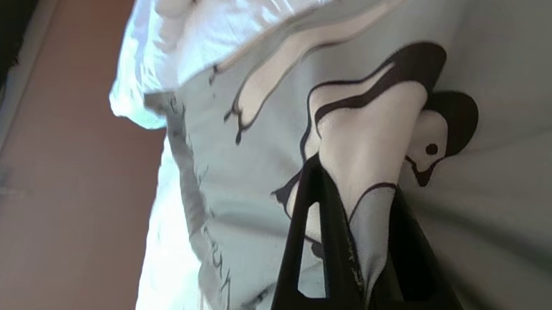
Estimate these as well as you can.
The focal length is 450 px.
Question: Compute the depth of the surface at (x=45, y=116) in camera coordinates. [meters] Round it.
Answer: That's 2.4m.

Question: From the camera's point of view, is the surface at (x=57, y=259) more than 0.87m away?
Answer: Yes.

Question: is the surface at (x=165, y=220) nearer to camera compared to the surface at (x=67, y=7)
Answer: Yes.

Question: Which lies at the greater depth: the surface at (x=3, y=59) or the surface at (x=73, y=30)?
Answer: My answer is the surface at (x=73, y=30).

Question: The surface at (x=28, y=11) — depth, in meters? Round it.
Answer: Somewhere near 2.4m.

